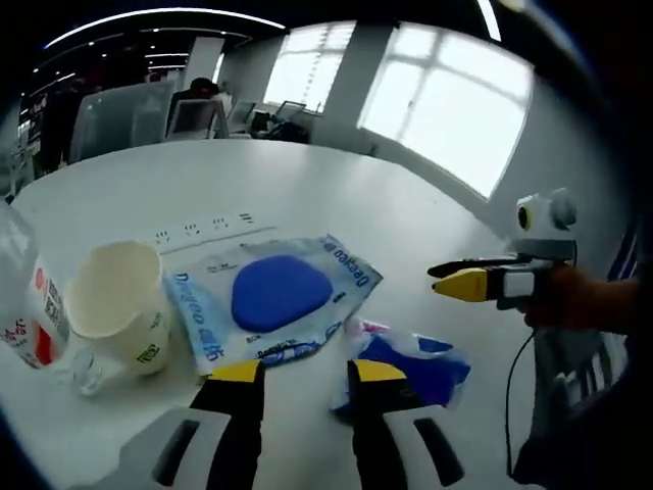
> From the camera's point of view, is point <439, 175> more than 400 centimetres away?
nope
> Depth to point <340, 275>, please. Answer in centimetres. No need to be exact.
approx. 25 centimetres
> Looking at this photo, what's the depth of point <317, 395>? Answer in centimetres. No need to be exact.
approx. 15 centimetres
> i need the depth for point <430, 260>
Answer in centimetres. No need to be exact.
approx. 36 centimetres
> point <309, 247> or point <286, 164> nearer to camera
point <309, 247>
